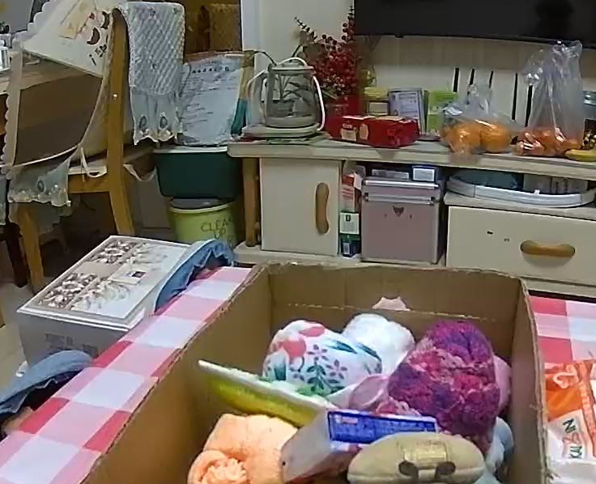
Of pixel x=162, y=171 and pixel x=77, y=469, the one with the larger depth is pixel x=162, y=171.
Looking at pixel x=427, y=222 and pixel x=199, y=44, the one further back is pixel x=199, y=44.
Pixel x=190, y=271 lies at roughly 0.7 metres from the camera.
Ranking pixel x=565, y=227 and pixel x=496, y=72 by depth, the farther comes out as pixel x=496, y=72.
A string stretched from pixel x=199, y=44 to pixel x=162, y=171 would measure 0.5 metres.
